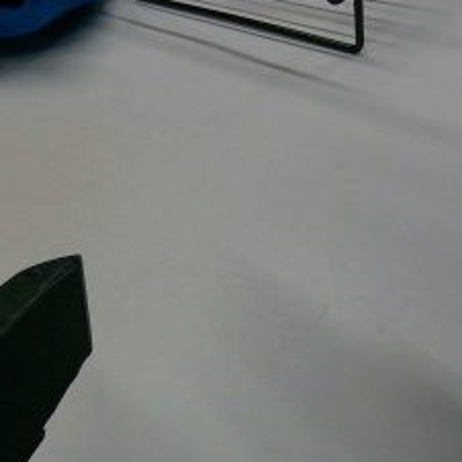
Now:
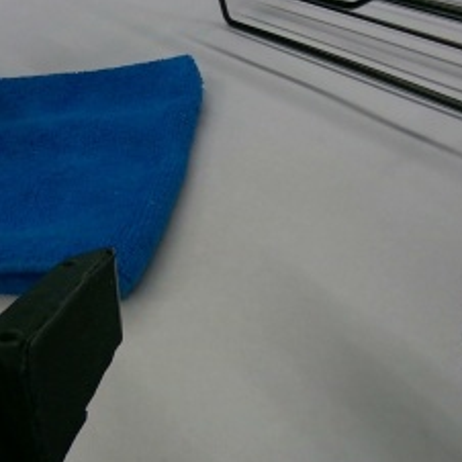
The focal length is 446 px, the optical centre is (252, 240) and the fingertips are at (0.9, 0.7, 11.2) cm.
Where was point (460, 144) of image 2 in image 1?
[317, 71]
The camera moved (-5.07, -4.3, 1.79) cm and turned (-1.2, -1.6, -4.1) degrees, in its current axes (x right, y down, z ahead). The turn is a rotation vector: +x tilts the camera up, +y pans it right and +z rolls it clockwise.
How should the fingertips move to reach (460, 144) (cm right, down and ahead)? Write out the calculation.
Same point in image 1: (317, 71)
Lens distortion: small
With the camera's turn undone = (317, 71) rotated by (1.2, 1.6, 4.1) degrees = (343, 65)
Disparity in x = 343 − 460 = -117 px
Pixels from centre = 343 − 252 = 91 px
Depth = (focal length × move right − pixels from centre × move ahead) ÷ disparity = (446 × (-5.07) − 91 × 1.79) ÷ (-117) = (-2261.22 − 162.89) ÷ (-117) = -2424.11 ÷ (-117) = 20.7 cm
Right of the camera = (x − centre x) × depth ÷ focal length = (460 − 252) × 20.7 ÷ 446 = 9.7 cm
Down from the camera = (y − centre y) × depth ÷ focal length = (144 − 240) × 20.7 ÷ 446 = -4.5 cm
From the fingertips = (right, down, depth) − fingertips = (9.7, -4.5, 20.7) − (0.9, 0.7, 11.2) = (8.8, -5.2, 9.5) cm
Between the fingers? no
